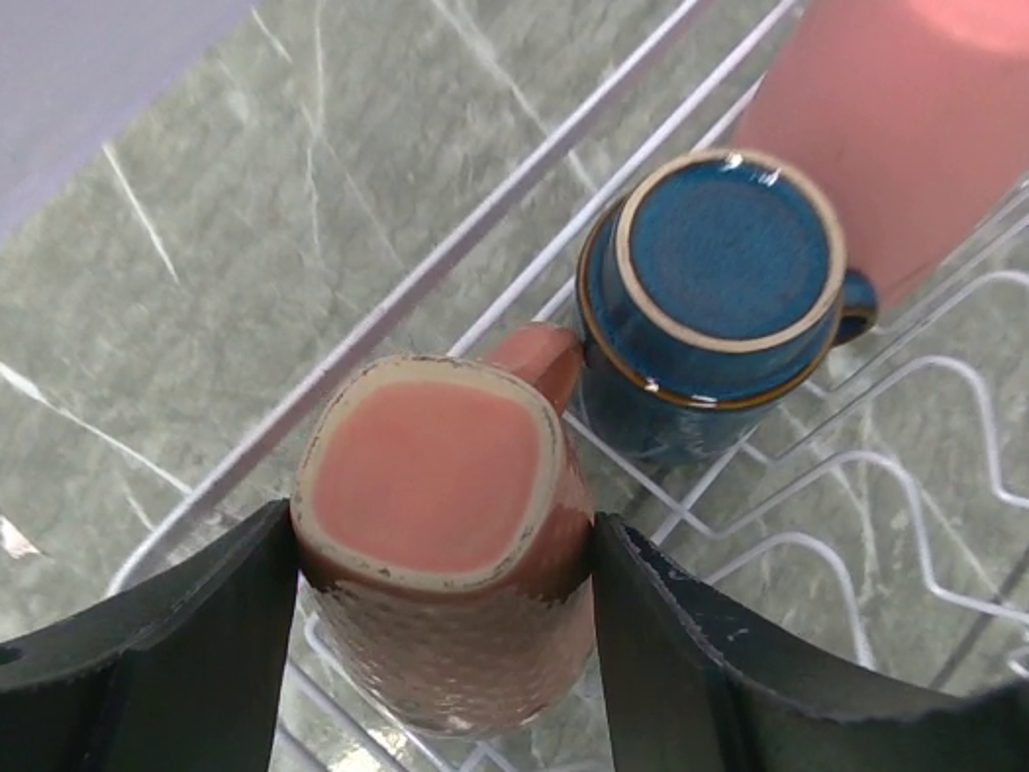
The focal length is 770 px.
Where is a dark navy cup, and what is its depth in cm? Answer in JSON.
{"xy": [716, 292], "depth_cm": 16.8}
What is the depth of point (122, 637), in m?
0.083
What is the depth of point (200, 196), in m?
0.290
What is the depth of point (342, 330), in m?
0.277
